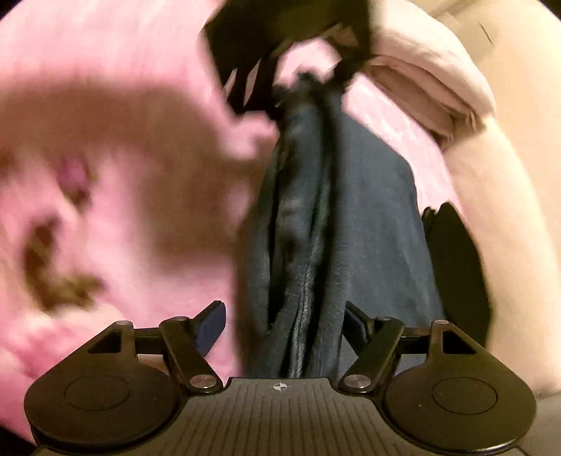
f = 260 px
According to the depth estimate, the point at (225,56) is 13.0 centimeters from the camera.
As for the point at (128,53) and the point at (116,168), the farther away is the point at (128,53).
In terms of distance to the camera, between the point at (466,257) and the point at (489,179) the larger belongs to the point at (489,179).
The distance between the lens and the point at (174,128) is 21.1 centimeters.
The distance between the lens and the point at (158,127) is 20.2 centimeters.
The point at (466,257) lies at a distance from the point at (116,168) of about 52.5 centimeters.
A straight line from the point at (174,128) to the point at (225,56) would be 10.3 centimeters long.
